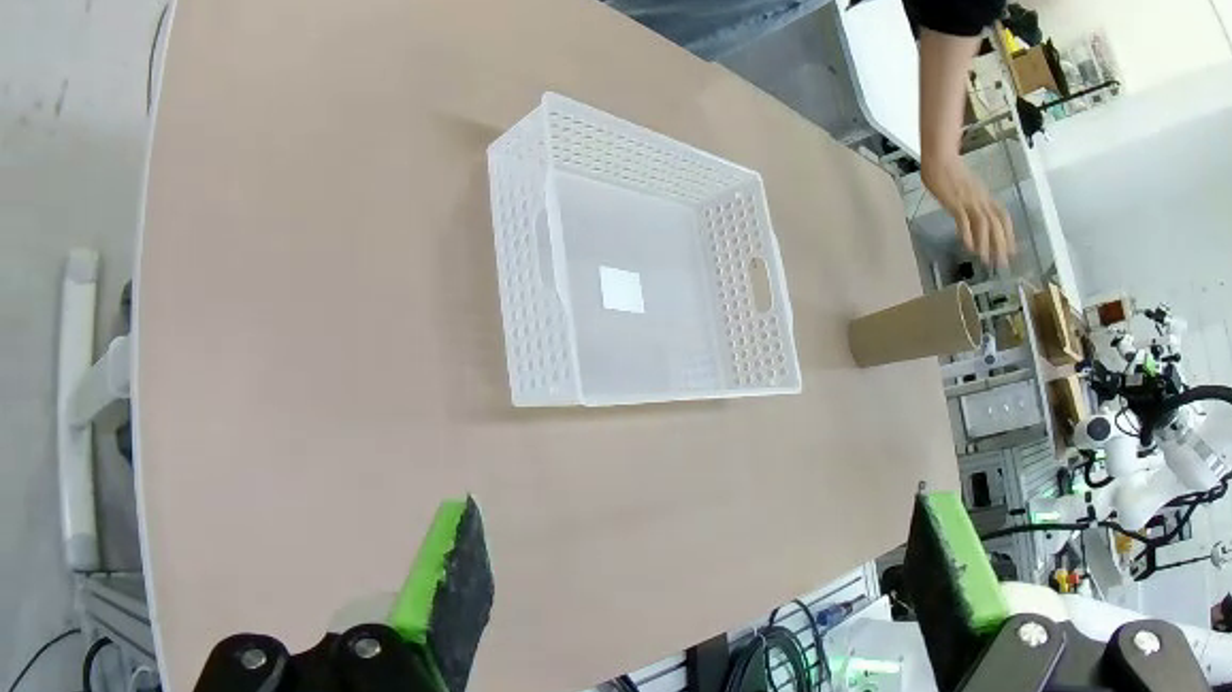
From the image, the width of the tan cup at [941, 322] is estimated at 7.0 centimeters.
